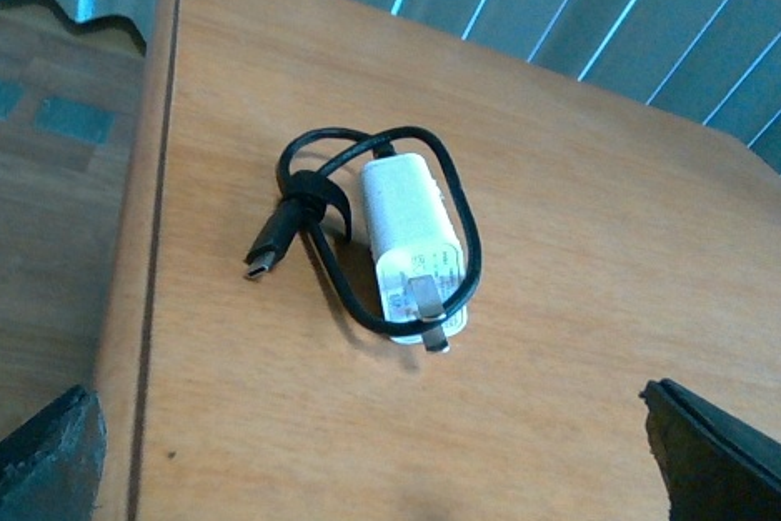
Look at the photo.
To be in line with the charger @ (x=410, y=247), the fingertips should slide 2.0 centimeters to the right.
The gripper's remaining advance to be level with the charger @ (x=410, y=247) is 8.6 centimeters.
